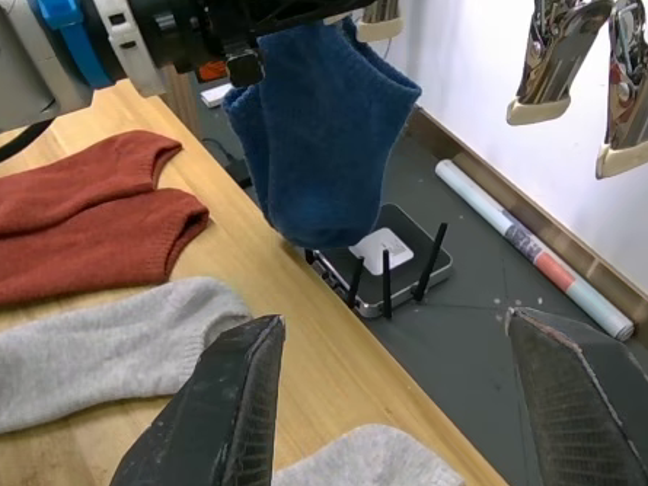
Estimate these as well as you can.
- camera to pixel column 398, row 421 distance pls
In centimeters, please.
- Approximately 33.3 cm.
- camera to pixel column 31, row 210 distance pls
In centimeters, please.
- Approximately 44.3 cm.
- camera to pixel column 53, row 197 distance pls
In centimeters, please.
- Approximately 46.4 cm.
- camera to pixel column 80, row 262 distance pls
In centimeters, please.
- Approximately 41.9 cm.
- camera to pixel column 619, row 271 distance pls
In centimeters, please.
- Approximately 120.6 cm.
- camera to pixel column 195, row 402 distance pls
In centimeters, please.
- Approximately 7.1 cm.
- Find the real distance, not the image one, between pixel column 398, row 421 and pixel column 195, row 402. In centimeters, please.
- I get 28.3 cm.
